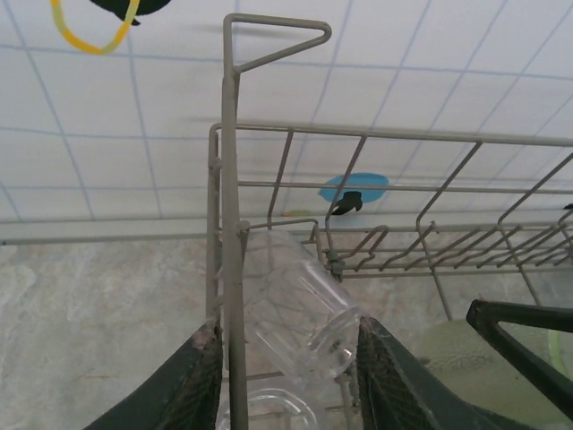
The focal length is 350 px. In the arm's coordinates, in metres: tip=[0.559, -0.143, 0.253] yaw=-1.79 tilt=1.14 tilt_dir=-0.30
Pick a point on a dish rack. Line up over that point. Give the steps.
Dish rack: pixel (482, 248)
Going straight down, the gripper lands: below the image
Error right in the image ≈ 0.295 m
Error up in the image ≈ 0.209 m
Image right, in the arm's axes = (cos(yaw), sin(yaw)) = (cos(-1.79), sin(-1.79)) = (-0.217, -0.976)
Image up, in the arm's axes = (-sin(yaw), cos(yaw)) = (0.976, -0.217)
Move = error right × image right + error up × image up = 0.295 × (-0.217, -0.976) + 0.209 × (0.976, -0.217) = (0.140, -0.333) m
Target = tip + move = (0.559, -0.143) + (0.140, -0.333) = (0.699, -0.476) m
Distance to move = √(0.140² + (-0.333)²) = 0.361 m
Lined up already (within 0.02 m)? 0.361 ≥ 0.02, so no
